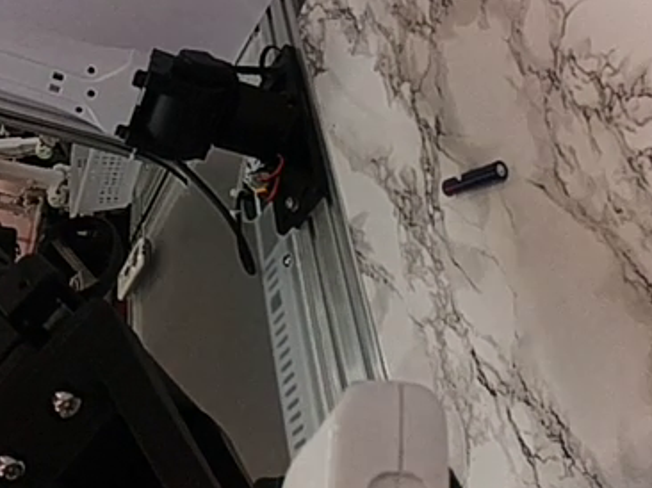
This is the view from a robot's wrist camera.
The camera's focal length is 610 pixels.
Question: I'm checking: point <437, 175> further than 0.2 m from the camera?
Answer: Yes.

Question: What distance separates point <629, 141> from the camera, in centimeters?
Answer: Roughly 25.1 cm.

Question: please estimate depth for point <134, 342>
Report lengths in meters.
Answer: Roughly 0.143 m.

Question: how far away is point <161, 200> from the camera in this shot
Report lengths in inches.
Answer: Roughly 35.4 in.

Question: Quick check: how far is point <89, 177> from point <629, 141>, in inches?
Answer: Roughly 37.4 in.

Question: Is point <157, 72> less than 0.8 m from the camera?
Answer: Yes.

